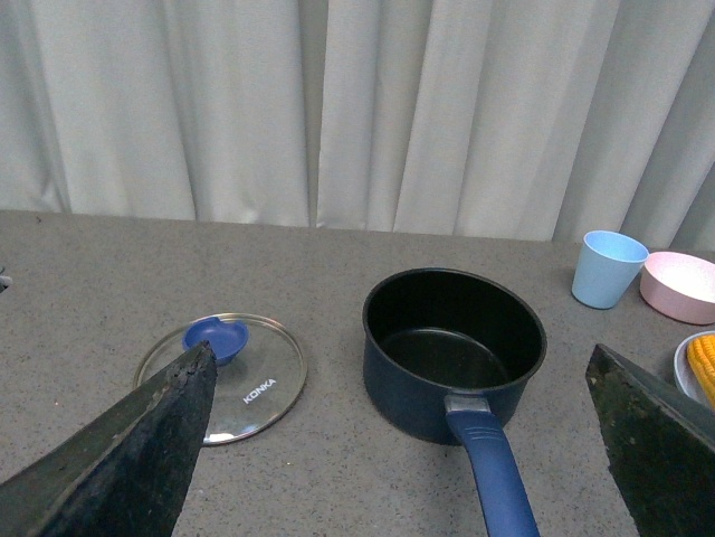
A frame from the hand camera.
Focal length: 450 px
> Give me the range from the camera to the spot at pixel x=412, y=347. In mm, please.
About 501 mm
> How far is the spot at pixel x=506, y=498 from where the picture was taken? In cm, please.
About 26.5 cm
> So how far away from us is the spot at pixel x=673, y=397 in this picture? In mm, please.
About 79 mm
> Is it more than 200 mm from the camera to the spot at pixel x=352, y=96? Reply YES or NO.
YES
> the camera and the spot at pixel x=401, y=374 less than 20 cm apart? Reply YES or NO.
NO
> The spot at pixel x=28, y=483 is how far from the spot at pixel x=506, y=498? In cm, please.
About 26.6 cm
